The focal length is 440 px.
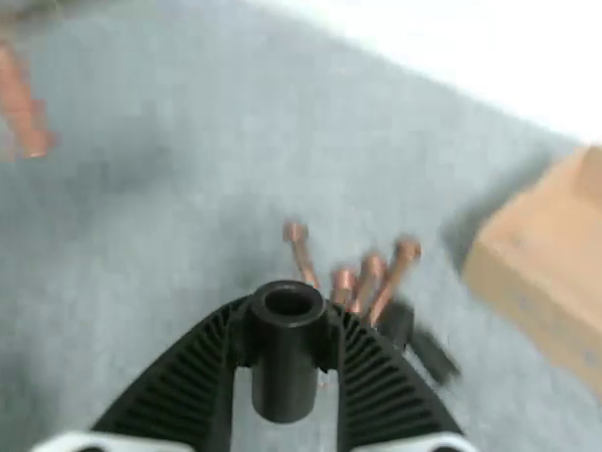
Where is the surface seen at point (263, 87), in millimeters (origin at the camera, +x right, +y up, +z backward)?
(-39, 143, -458)

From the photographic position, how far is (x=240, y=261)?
329mm

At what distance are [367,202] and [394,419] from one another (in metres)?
0.285

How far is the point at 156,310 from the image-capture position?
0.306 meters

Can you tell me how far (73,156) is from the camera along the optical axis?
15.82 inches

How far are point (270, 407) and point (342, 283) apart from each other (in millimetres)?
186

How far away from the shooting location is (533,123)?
16.34 inches

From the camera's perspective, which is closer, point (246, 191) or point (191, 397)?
point (191, 397)

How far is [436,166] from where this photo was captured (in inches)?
15.11

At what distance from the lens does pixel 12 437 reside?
257mm

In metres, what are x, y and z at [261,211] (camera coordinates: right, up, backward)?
(-0.032, 0.012, -0.357)

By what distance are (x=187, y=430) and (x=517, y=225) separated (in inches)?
12.58

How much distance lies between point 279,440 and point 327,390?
39 millimetres

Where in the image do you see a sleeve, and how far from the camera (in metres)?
(285, 369), 0.115 metres

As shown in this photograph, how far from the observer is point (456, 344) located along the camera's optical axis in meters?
0.285

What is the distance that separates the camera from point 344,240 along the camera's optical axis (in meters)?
0.338

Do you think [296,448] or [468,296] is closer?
[296,448]

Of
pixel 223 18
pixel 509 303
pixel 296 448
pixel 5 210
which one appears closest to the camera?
pixel 296 448
